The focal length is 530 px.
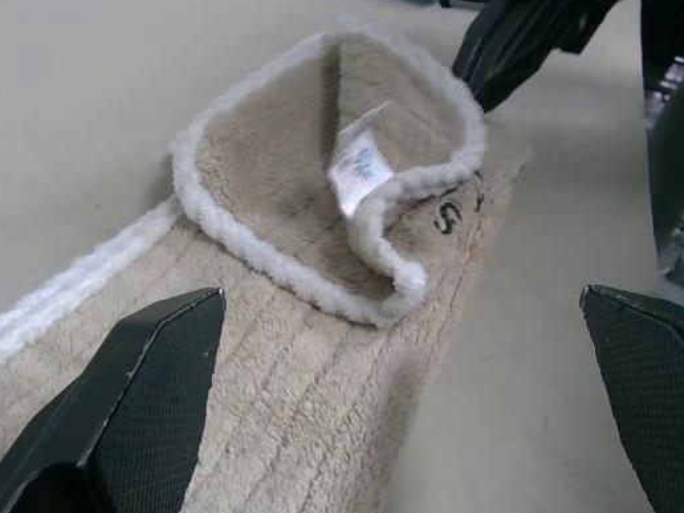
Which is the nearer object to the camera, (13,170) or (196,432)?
(196,432)

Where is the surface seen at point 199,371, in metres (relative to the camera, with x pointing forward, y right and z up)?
(0.090, -0.024, -0.020)

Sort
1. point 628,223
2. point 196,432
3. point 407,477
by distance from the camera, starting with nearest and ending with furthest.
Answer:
point 196,432, point 407,477, point 628,223

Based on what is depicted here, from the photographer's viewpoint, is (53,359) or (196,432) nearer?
(196,432)

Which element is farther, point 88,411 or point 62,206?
point 62,206

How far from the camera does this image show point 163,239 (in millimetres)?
183

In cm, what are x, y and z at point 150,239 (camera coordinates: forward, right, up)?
(18.2, -6.6, 0.6)

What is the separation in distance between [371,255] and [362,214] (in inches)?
0.51

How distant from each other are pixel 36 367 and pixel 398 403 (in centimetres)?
9.9

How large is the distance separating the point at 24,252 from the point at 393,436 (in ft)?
0.440

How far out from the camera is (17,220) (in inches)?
7.33

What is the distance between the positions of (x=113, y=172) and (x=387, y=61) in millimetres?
118

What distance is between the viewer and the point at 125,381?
0.214 feet

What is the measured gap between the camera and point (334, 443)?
0.135m

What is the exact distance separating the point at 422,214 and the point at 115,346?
0.432 ft

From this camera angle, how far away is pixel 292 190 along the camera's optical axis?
20.5 centimetres

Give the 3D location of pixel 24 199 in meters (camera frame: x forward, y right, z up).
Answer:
(0.195, -0.118, 0.021)

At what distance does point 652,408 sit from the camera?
0.252ft

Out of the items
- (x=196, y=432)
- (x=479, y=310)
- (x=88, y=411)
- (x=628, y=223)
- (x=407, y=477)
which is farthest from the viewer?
(x=628, y=223)

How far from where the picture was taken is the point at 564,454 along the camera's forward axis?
0.145 m

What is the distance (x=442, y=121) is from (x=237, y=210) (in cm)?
8.2

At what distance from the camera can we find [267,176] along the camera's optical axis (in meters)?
0.203

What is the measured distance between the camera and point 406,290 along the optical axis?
0.159 metres
